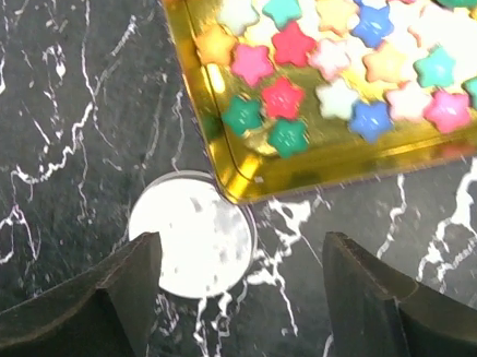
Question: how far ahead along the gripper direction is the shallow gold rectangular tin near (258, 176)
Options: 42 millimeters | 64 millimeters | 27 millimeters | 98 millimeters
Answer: 98 millimeters

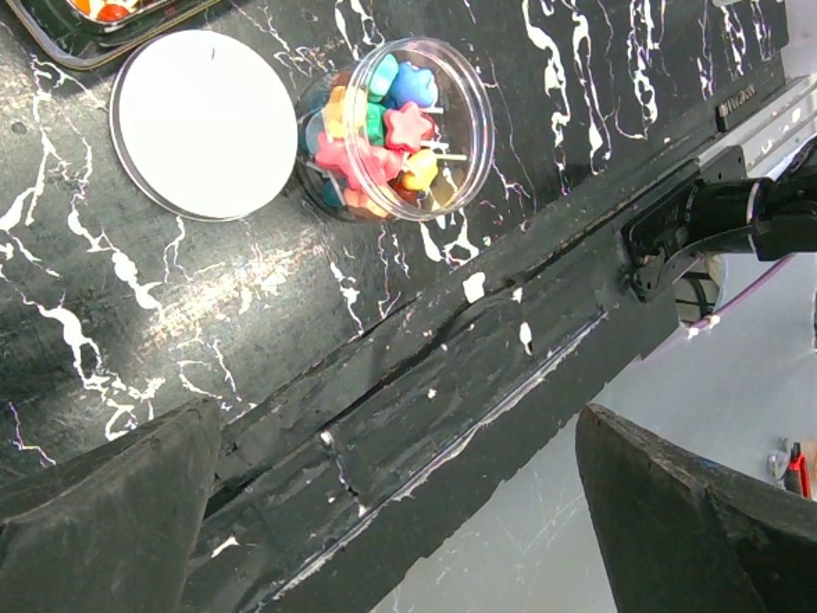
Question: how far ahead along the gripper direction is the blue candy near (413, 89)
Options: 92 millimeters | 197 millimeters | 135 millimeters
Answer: 197 millimeters

